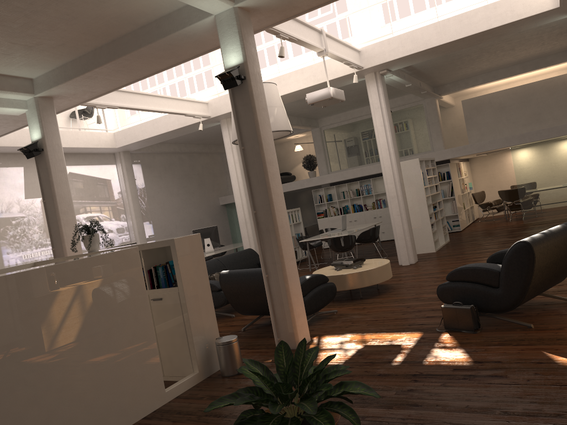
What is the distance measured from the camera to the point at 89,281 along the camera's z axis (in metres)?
5.23

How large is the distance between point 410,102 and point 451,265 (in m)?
8.90

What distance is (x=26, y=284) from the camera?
4.64 metres

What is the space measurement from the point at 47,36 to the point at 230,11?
296 centimetres

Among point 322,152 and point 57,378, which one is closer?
point 57,378

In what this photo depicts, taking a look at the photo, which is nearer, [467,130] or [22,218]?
[22,218]

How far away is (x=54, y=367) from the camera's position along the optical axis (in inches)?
187

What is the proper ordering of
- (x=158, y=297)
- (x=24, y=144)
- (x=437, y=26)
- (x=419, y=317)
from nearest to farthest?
1. (x=158, y=297)
2. (x=419, y=317)
3. (x=437, y=26)
4. (x=24, y=144)

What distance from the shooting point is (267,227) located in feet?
23.3

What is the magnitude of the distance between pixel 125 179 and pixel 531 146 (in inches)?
544

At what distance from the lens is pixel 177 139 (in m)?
18.9

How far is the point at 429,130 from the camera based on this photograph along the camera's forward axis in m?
18.2

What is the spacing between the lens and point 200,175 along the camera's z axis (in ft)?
70.0

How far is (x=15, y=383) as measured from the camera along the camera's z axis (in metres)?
4.42

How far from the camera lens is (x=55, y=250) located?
31.3 ft

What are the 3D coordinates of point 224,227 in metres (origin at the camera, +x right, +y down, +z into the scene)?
(-2.67, 0.66, 22.24)

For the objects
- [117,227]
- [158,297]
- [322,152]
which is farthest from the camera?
[322,152]

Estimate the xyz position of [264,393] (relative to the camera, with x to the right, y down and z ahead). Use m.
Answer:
(-0.16, 1.57, 4.26)

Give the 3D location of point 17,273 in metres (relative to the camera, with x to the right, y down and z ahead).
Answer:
(-2.48, 0.57, 4.58)

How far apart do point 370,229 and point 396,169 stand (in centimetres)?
223

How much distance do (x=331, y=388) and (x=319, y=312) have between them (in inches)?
190

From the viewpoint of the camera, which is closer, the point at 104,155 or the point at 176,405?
the point at 176,405

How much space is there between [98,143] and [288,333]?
11.2 metres
